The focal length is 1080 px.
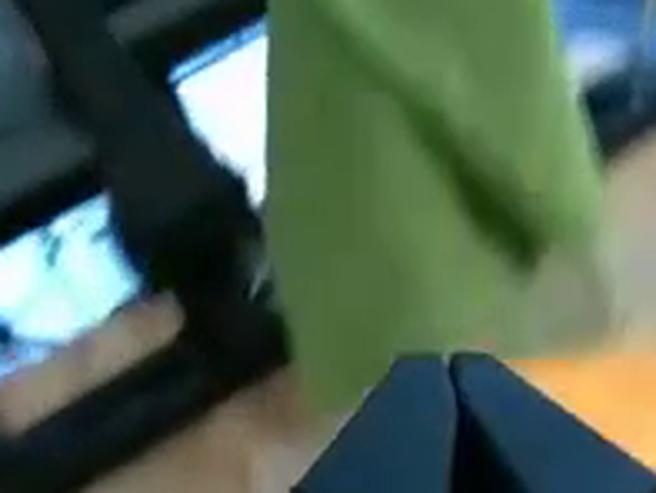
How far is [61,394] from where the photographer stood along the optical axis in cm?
77.0

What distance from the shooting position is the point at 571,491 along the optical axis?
7.4 cm

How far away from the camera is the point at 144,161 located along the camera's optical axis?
24.22 inches

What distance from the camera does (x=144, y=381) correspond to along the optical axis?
72.2 cm

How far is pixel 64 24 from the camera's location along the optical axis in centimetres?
61.0

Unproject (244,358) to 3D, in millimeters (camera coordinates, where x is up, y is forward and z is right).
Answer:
(-71, 694, -52)

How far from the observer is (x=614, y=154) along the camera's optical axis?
0.77 metres

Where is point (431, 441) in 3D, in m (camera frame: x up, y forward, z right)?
(-0.015, 0.083, 0.008)

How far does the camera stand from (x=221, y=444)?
0.66 m

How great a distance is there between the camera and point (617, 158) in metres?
0.76

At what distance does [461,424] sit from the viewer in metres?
0.09

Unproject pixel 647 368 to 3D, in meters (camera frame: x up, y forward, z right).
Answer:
(-0.039, 0.351, 0.104)
